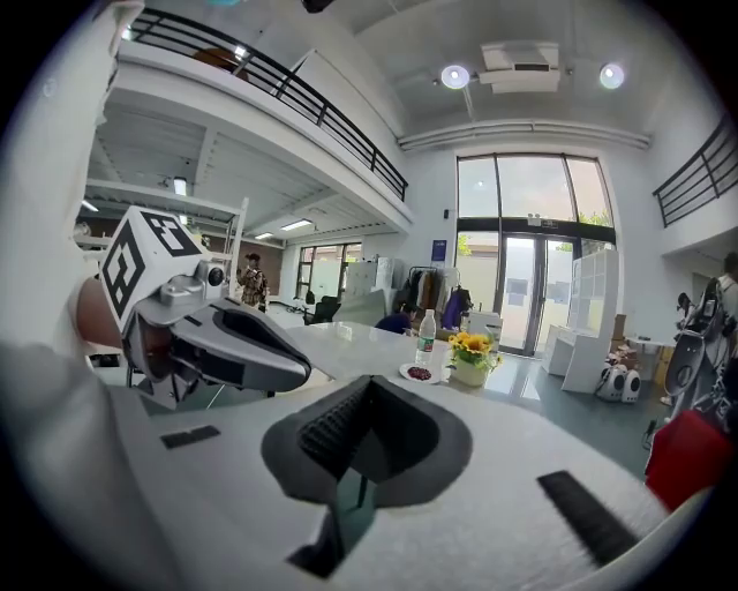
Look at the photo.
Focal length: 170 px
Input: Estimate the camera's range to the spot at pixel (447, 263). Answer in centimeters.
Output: approx. 349.1 cm
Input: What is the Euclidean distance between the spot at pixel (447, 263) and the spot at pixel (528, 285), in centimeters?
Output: approx. 173.3 cm
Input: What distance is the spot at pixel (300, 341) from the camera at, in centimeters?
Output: approx. 80.3 cm
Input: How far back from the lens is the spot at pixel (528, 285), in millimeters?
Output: approx. 2761 mm
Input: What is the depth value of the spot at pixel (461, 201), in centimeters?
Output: approx. 354.4 cm
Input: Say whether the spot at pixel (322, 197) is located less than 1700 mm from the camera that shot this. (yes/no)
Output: no
